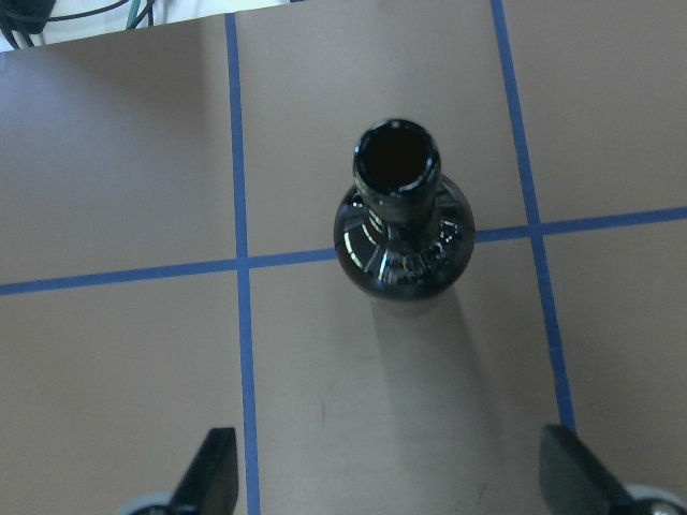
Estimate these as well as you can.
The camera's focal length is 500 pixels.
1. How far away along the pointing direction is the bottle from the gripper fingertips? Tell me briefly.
About 4.2 cm along the axis.
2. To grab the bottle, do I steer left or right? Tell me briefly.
Right, I think.
